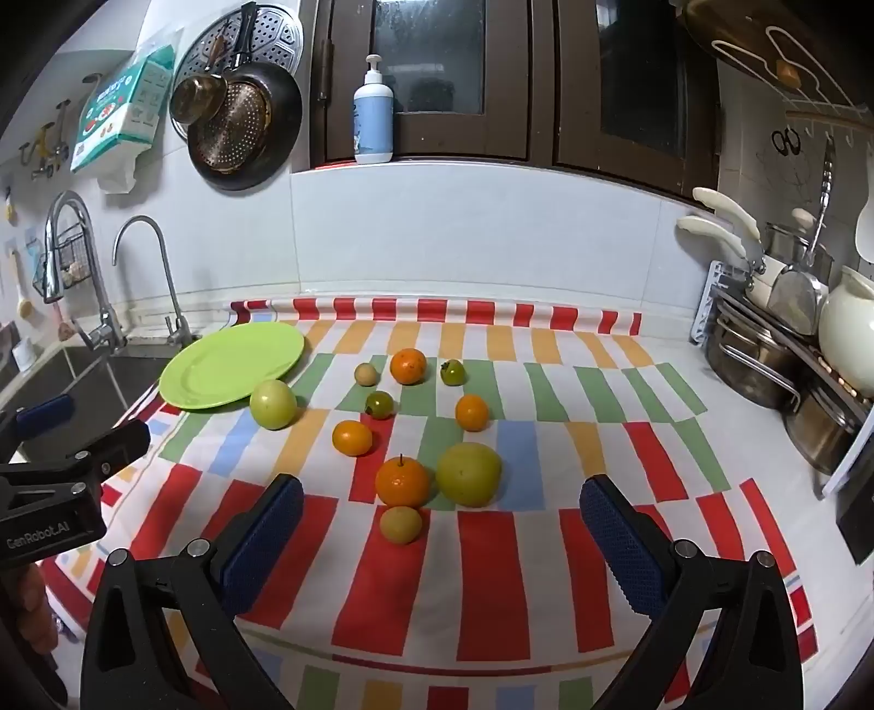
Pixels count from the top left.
How far off is the green apple at (468, 467) from the green plate at (217, 371)? -> 37.4 centimetres
Planning a pinch grasp on the green apple at (468, 467): how wide is it? -> 4.7 centimetres
What depth would a depth sensor at the camera report for the green apple at (468, 467)? -> 22.6 centimetres
Of the two, the small yellow fruit at (399, 524) and the green plate at (217, 371), which one is farther back? -> the green plate
